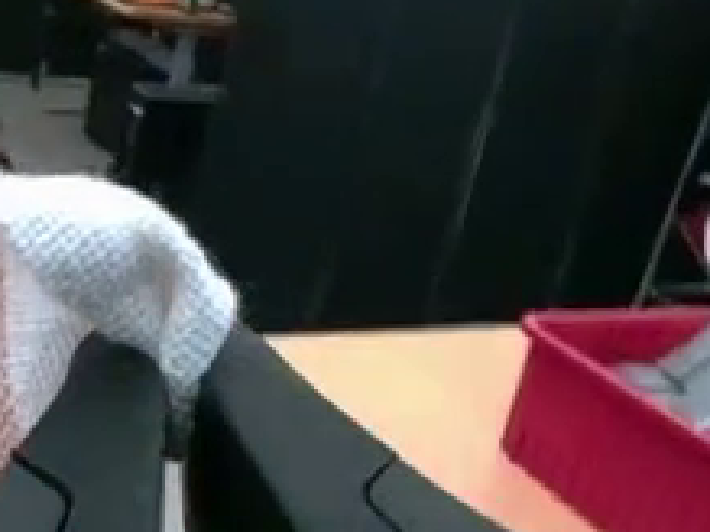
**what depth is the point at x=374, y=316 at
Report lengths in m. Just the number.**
3.377

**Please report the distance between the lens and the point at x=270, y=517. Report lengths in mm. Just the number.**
73

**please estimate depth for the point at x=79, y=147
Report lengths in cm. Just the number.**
491.8

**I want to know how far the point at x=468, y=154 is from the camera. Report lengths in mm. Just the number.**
3278

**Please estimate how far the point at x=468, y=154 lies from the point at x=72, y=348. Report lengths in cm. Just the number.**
321.4

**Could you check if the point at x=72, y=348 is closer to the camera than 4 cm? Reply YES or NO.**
NO

